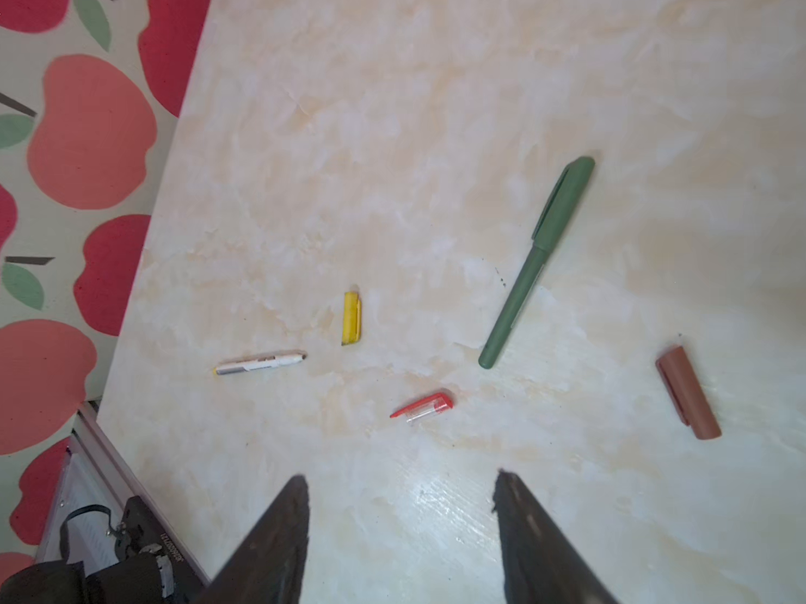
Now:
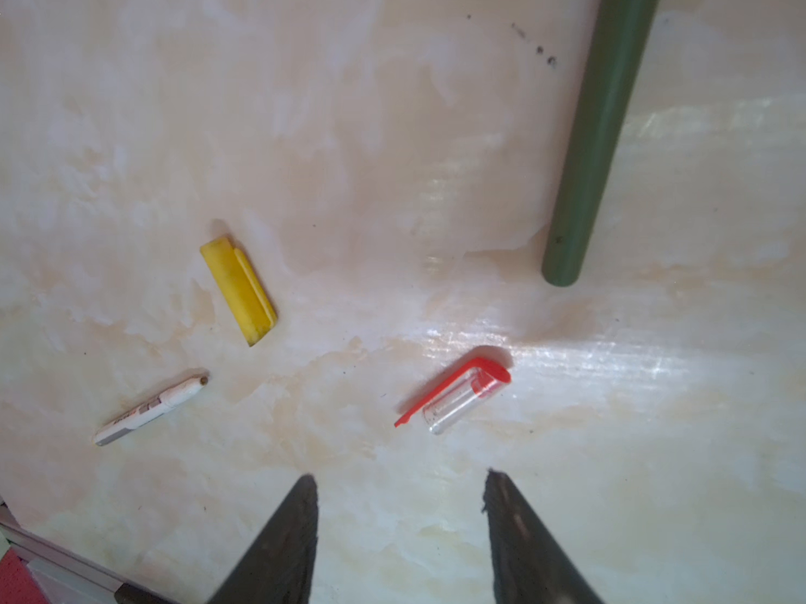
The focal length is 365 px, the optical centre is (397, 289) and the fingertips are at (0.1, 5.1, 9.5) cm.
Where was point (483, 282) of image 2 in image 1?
[456, 357]
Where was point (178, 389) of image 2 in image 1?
[288, 356]
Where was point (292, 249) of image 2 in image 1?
[383, 311]
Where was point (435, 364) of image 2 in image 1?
[421, 390]
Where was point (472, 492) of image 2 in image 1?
[413, 478]
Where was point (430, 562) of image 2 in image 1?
[369, 527]
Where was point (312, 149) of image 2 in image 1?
[411, 276]
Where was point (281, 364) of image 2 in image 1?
[348, 364]
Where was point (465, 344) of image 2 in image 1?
[438, 385]
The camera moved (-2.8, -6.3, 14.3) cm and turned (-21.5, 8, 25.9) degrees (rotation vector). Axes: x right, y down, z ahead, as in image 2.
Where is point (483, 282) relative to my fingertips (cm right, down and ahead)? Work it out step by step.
Same point in image 1: (456, 357)
Lens distortion: small
Corrected for the turn = (456, 357) rotated by (21.5, -8, -25.9) degrees = (399, 202)
Disparity in x = 399 - 483 = -84 px
Pixels from centre = 399 - 397 = 2 px
Depth = (focal length * move right - pixels from centre * move ahead) / disparity = (365 * (-2.8) - 2 * 14.3) / (-84) = (-1022 - 28.6) / (-84) = -1050.6 / (-84) = 12.5 cm
Right of the camera = (x - centre x) * depth / focal length = (483 - 397) * 12.5 / 365 = 2.9 cm
Down from the camera = (y - centre y) * depth / focal length = (282 - 289) * 12.5 / 365 = -0.2 cm
Offset = (right, down, depth) - fingertips = (2.9, -0.2, 12.5) - (0.1, 5.1, 9.5) = (2.8, -5.3, 3.0) cm
Is that point where the fingertips would close? no
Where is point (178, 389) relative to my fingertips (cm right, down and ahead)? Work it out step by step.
Same point in image 1: (288, 356)
Lens distortion: small
Corrected for the turn = (288, 356) rotated by (21.5, -8, -25.9) degrees = (245, 276)
Disparity in y = 276 - 389 = -113 px
Pixels from centre = 276 - 289 = -13 px
Depth = (focal length * move down - pixels from centre * move ahead) / disparity = (365 * (-6.3) - (-13) * 14.3) / (-113) = (-2299.5 - (-185.9)) / (-113) = -2113.6 / (-113) = 18.7 cm
Right of the camera: about -11.2 cm
Down from the camera: about 4.8 cm
Offset = (right, down, depth) - fingertips = (-11.2, 4.8, 18.7) - (0.1, 5.1, 9.5) = (-11.3, -0.3, 9.2) cm
Is that point where the fingertips would close? no
